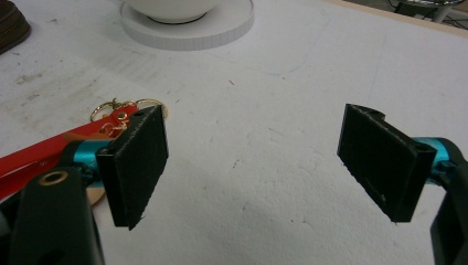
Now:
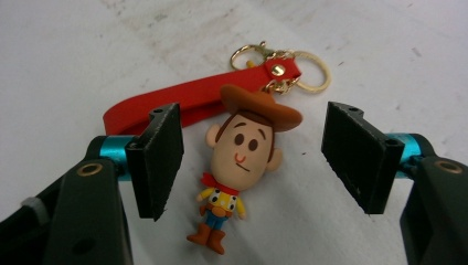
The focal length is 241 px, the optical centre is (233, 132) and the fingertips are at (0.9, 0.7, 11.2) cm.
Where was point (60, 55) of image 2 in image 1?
out of view
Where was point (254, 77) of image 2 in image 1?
[105, 124]
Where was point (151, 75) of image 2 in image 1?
[22, 142]
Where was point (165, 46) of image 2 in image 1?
[36, 118]
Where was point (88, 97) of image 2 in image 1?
out of view
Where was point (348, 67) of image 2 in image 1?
[182, 102]
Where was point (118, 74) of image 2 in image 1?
out of view
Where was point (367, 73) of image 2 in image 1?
[196, 103]
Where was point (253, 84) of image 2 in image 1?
[104, 129]
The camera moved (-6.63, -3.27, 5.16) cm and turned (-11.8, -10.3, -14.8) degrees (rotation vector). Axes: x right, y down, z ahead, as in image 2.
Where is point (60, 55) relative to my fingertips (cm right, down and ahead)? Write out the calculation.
Same point in image 1: out of view, so can't triangulate
Depth ~ 15.3 cm
Right of the camera ~ -11.2 cm
Down from the camera ~ -4.9 cm
From the fingertips = (right, down, depth) - fingertips = (-11.2, -4.9, 15.3) - (0.9, 0.7, 11.2) = (-12.1, -5.6, 4.1) cm
Would the fingertips close on that exact spot? no
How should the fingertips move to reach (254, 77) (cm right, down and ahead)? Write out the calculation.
Same point in image 1: (105, 124)
Lens distortion: small
With the camera's turn undone = (105, 124) rotated by (11.8, 10.3, 14.8) degrees = (164, 50)
Disparity in x = 164 - 254 = -90 px
Pixels from centre = 164 - 233 = -69 px
Depth = (focal length * move right - pixels from centre * move ahead) / disparity = (241 * (-6.63) - (-69) * 5.16) / (-90) = (-1597.83 - (-356.04)) / (-90) = -1241.79 / (-90) = 13.8 cm
Right of the camera = (x - centre x) * depth / focal length = (254 - 233) * 13.8 / 241 = 1.2 cm
Down from the camera = (y - centre y) * depth / focal length = (77 - 132) * 13.8 / 241 = -3.1 cm
From the fingertips = (right, down, depth) - fingertips = (1.2, -3.1, 13.8) - (0.9, 0.7, 11.2) = (0.3, -3.8, 2.6) cm
Would the fingertips close on that exact spot? no
